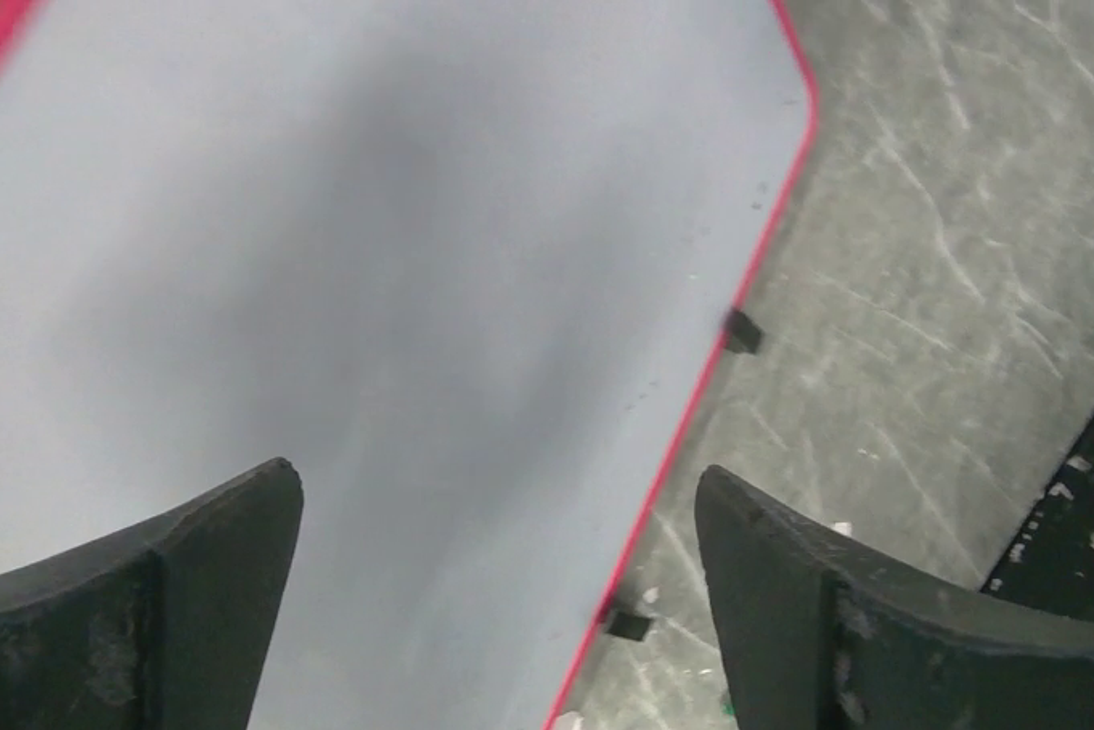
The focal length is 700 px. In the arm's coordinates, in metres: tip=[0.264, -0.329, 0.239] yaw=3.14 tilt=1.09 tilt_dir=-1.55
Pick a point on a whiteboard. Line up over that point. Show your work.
Whiteboard: pixel (328, 241)
Where the gripper would land: (521, 499)
Gap right in the image ≈ -0.050 m
Gap up in the image ≈ 0.065 m
Image right, in the arm's axes = (cos(yaw), sin(yaw)) = (cos(3.14), sin(3.14)) = (-1.000, 0.002)
Image up, in the arm's axes = (-sin(yaw), cos(yaw)) = (-0.002, -1.000)
Move = gap right × image right + gap up × image up = -0.050 × (-1.000, 0.002) + 0.065 × (-0.002, -1.000) = (0.050, -0.065) m
New position = tip + move = (0.264, -0.329) + (0.050, -0.065) = (0.314, -0.394) m
Length of the move = √(0.050² + (-0.065)²) = 0.082 m
Lined up to begin with (within 0.02 m)? 0.082 ≥ 0.02, so no
